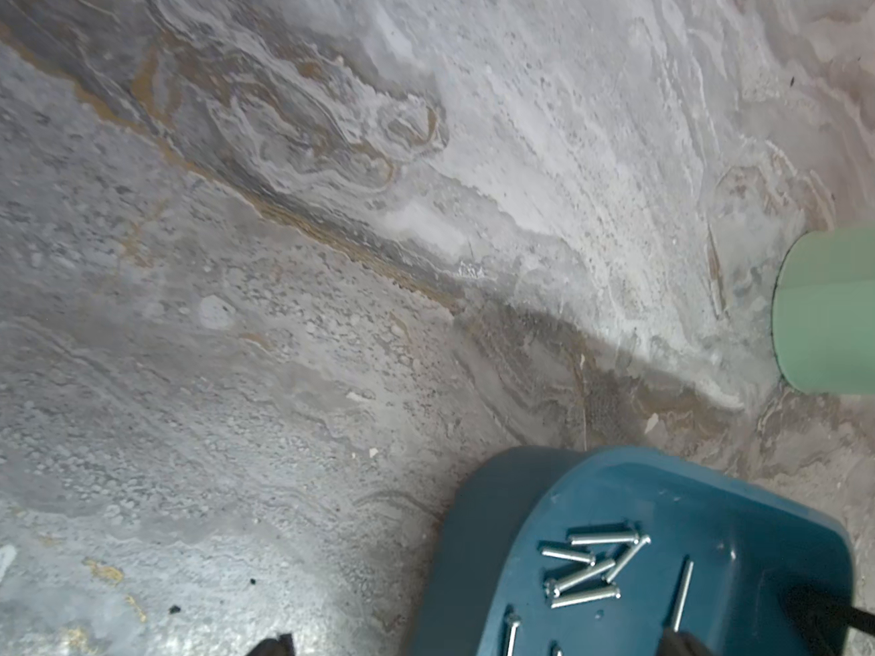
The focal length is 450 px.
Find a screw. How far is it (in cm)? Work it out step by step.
Pixel: (622, 560)
Edge pixels: (604, 580), (648, 535)
Apparent span = √((648 - 604)² + (580 - 535)²) = 63 px
Actual span ≈ 3.3 cm
Depth = focal length × actual span / apparent span = 450 × 3.3 / 63 = 23.6 cm
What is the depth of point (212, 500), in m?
0.150
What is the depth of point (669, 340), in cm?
25.0
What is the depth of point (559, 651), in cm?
22.3
